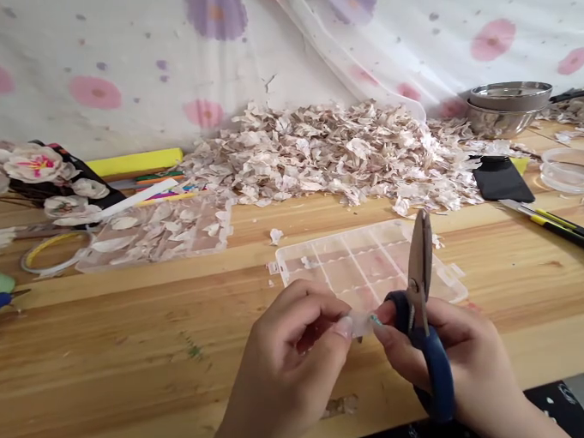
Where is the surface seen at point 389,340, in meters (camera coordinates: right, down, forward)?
(0.061, 0.099, 0.177)

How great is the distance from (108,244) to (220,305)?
22.5cm

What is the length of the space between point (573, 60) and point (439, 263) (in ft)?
2.463

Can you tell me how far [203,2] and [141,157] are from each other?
1.281 feet

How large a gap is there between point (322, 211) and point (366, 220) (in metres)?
0.073

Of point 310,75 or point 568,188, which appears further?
point 310,75

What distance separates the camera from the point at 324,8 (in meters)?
0.363

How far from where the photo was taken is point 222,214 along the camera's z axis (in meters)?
0.453

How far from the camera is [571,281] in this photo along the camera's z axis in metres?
0.277

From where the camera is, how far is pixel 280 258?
36.2 cm

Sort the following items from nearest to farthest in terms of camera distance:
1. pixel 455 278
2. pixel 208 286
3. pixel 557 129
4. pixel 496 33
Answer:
1. pixel 455 278
2. pixel 208 286
3. pixel 496 33
4. pixel 557 129

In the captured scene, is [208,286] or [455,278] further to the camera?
[208,286]

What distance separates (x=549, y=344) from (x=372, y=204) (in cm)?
28.3

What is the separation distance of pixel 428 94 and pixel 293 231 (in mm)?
503

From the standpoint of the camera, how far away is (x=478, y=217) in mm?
367

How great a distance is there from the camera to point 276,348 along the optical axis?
0.593ft

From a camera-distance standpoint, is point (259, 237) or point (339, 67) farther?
point (339, 67)

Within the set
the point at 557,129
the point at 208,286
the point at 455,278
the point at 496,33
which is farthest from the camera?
the point at 557,129

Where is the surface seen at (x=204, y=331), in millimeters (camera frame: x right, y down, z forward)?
(-87, 152, 329)

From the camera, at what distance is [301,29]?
0.406m

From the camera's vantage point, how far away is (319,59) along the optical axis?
1.489 ft

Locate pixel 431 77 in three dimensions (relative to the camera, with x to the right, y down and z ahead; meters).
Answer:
(0.297, -0.403, 0.485)

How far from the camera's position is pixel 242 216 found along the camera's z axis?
1.501ft
